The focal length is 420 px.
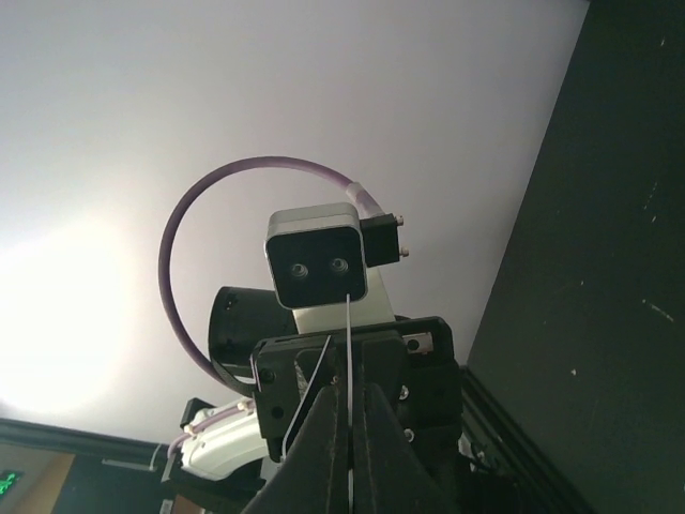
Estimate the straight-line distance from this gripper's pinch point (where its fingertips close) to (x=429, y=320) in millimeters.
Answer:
127

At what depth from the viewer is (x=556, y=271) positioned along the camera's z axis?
59.1 cm

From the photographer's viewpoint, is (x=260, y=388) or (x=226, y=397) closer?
(x=260, y=388)

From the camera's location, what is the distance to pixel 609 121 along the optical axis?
55.7 cm

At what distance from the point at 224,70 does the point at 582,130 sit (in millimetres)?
563

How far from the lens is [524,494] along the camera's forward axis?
534 millimetres

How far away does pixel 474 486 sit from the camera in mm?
521

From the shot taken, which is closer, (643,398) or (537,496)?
(643,398)

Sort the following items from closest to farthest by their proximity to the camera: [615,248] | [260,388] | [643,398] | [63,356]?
[260,388], [643,398], [615,248], [63,356]

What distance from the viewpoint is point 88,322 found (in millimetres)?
745

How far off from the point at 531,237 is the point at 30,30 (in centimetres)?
84.8

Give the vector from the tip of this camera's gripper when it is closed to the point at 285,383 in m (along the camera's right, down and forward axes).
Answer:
(-0.028, 0.027, 0.105)

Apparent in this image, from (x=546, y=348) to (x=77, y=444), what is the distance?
2.694 ft

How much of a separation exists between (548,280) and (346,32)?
0.505 metres

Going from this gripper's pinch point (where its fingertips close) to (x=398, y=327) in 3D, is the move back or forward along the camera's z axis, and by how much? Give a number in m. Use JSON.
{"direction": "forward", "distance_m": 0.119}

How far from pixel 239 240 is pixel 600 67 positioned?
624 millimetres

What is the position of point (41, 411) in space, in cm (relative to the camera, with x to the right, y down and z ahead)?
(-55.3, 28.5, 77.0)

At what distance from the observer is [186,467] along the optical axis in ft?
1.377

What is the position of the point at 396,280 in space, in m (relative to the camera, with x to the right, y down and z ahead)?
(0.111, 0.041, 0.800)

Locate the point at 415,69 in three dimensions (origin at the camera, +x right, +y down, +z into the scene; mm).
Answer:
(133, -324, 713)

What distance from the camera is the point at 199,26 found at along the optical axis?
2.173 ft

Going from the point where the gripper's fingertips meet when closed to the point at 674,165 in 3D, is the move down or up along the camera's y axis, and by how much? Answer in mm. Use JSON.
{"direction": "up", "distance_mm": 133}

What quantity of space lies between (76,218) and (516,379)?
75.6cm

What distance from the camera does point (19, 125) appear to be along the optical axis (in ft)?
2.184

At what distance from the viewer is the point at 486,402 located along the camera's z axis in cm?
67.2

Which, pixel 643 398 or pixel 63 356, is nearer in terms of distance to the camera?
pixel 643 398

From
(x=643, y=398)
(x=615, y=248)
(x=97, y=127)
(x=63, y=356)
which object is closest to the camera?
(x=643, y=398)
